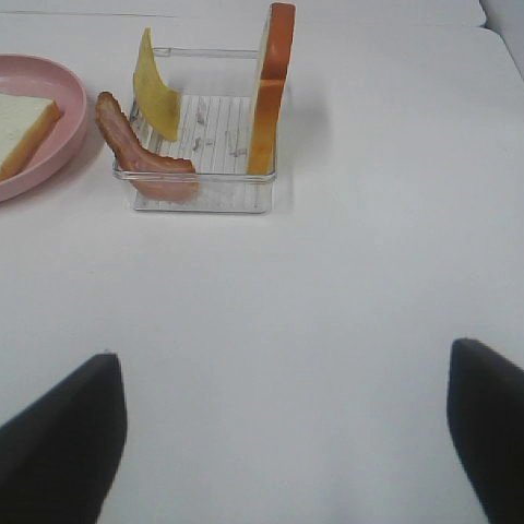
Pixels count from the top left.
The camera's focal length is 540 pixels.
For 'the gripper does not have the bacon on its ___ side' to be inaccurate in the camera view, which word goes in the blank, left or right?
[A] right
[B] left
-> B
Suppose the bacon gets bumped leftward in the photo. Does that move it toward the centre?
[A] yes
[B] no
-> B
